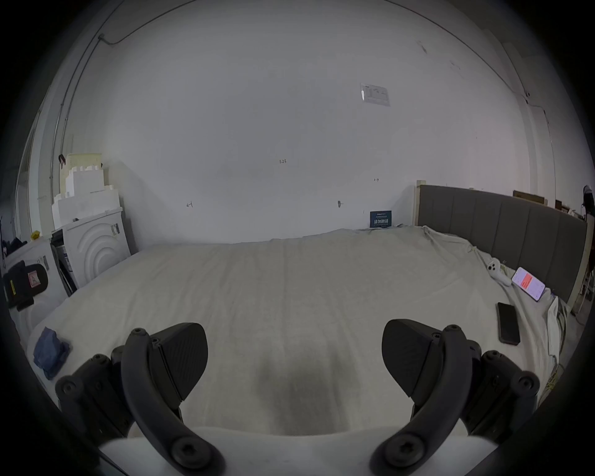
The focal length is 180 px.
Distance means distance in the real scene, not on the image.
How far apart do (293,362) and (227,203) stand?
971 mm

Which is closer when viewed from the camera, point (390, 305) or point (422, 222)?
point (390, 305)

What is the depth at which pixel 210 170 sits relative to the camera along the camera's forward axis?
3.142 feet

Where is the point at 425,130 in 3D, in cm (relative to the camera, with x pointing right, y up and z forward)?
(98.6, 84.2, 96.1)

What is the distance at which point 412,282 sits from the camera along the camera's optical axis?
0.466 m

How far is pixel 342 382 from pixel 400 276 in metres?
0.401

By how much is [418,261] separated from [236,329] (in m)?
0.653

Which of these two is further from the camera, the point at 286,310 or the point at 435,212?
the point at 435,212

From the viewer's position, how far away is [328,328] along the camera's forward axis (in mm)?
351

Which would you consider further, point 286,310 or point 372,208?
point 372,208

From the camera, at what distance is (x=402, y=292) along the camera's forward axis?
1.415 ft

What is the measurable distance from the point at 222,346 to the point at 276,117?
1128mm

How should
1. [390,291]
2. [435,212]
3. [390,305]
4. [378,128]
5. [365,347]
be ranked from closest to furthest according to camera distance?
[365,347] → [390,305] → [390,291] → [435,212] → [378,128]

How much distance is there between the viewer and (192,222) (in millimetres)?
1036

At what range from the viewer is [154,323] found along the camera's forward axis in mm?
332

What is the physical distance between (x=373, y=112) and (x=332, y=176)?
1.838ft

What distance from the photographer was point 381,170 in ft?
3.402

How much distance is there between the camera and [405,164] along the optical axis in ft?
3.390

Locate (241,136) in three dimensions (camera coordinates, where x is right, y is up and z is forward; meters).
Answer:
(-0.337, 0.613, 0.916)

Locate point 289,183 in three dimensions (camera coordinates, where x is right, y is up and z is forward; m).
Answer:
(-0.050, 0.331, 1.024)

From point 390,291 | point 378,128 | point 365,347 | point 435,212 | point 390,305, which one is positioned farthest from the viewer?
point 378,128

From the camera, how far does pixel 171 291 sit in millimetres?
486

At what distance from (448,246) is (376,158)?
0.706 m
